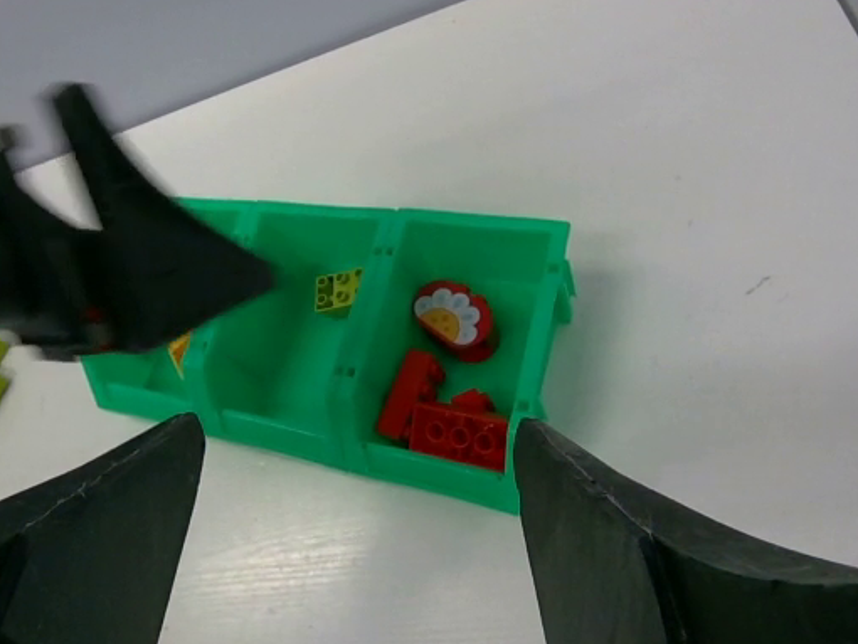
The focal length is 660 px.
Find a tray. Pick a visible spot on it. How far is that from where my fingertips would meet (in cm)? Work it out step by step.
Where the fingertips would meet: pixel (355, 434), depth: about 14.9 cm
Tray: pixel (433, 476), depth: about 42.1 cm
Forward = object depth - fingertip depth = 42.1 - 14.9 = 27.2 cm
Right of the fingertips: about 3.9 cm
Down from the fingertips: about 6.1 cm
Total distance = sqrt(forward^2 + right^2 + down^2) = sqrt(27.2^2 + 3.9^2 + 6.1^2) = 28.1 cm
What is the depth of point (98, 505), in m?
0.10
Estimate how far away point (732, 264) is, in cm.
44.2
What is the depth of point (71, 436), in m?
0.59
